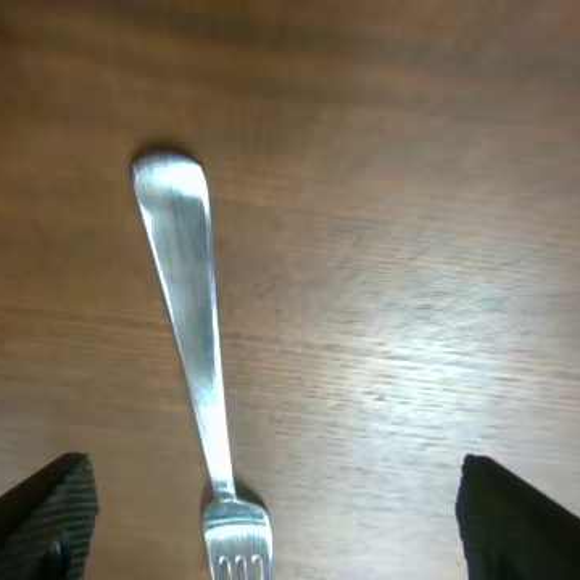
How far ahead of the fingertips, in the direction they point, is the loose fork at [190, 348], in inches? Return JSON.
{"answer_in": 2.7}
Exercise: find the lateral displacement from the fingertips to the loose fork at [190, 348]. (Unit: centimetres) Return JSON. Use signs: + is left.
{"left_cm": 2.5}
